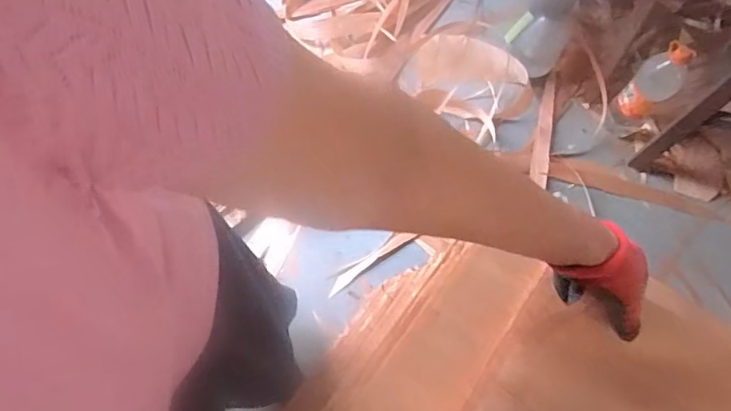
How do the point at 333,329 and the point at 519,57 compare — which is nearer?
the point at 333,329

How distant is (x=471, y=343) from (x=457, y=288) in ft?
0.20

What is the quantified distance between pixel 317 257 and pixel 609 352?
883 mm

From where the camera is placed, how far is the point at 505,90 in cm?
146.9

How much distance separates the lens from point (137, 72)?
15.1 centimetres

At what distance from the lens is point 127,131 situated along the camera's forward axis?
162 millimetres

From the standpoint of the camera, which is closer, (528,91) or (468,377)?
(468,377)

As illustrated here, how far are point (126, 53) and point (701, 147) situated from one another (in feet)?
5.27

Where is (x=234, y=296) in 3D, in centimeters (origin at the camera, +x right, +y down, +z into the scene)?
(-16.8, 11.6, 68.1)

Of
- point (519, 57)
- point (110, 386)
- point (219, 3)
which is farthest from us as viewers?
point (519, 57)

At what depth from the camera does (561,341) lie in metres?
0.55

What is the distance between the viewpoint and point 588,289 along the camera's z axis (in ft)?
1.74

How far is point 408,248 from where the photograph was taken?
1.32 m

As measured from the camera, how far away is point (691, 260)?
4.884ft

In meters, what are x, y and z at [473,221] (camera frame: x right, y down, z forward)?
(0.076, 0.011, 0.373)

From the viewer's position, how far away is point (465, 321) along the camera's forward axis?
1.884 feet

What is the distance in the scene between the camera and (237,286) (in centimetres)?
67.8

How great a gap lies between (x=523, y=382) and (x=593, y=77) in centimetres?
121.5

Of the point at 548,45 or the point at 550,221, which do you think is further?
the point at 548,45

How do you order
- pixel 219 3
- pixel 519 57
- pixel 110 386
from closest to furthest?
pixel 219 3 < pixel 110 386 < pixel 519 57

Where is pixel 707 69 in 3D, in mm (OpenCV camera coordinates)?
(955, -381, 1484)

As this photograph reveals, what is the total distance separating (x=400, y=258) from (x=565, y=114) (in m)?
0.64

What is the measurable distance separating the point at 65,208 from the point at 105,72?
45 mm
